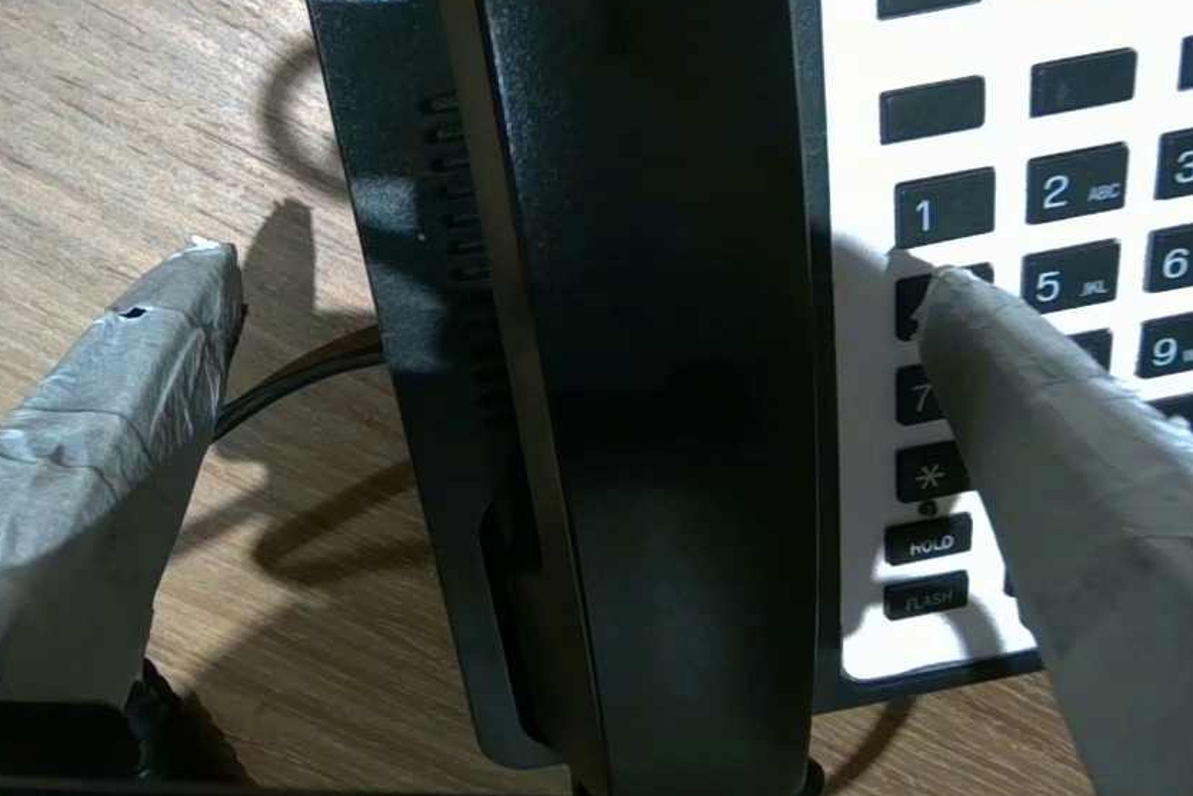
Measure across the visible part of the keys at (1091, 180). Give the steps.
Physical span ≈ 1.5 cm
Endpoints: (1027, 192), (1127, 174)
Apparent span = √((1127 - 1027)² + (192 - 174)²) = 102 px
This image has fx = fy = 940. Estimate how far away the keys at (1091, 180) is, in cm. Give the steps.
Distance = focal length × physical span / apparent span = 940 × 1.5 / 102 = 13.8 cm
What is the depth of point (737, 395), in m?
0.120
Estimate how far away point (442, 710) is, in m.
0.203
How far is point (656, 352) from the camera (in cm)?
11.7
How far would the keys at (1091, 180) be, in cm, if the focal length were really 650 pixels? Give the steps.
Distance = focal length × physical span / apparent span = 650 × 1.5 / 102 = 9.6 cm
